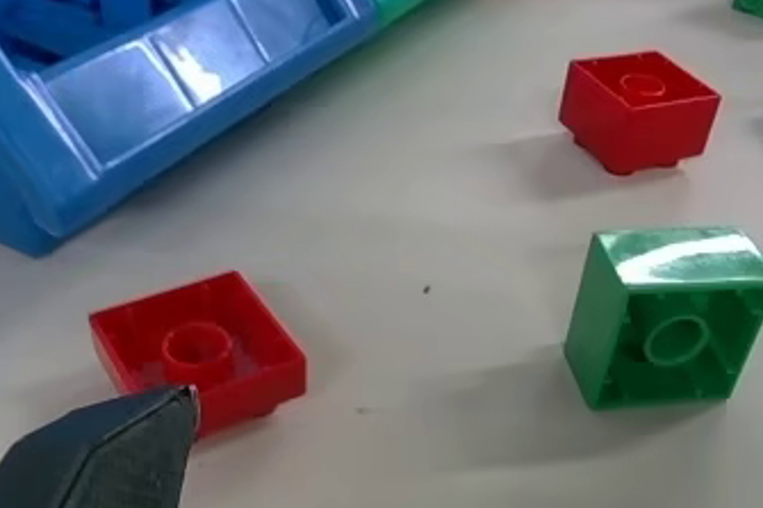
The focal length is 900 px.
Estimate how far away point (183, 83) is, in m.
0.20
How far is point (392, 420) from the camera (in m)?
0.18
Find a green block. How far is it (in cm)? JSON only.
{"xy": [670, 310], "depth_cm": 17.0}
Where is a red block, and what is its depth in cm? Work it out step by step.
Pixel: (210, 333)
Edges: (114, 384), (286, 332)
Size in pixels = sqrt((286 - 114)**2 + (384 - 332)**2) = 180 px
True size ~ 3.3 cm
Distance from the camera = focal length * true size / size in pixels = 900 * 3.3 / 180 = 16.5 cm
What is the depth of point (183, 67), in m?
0.20
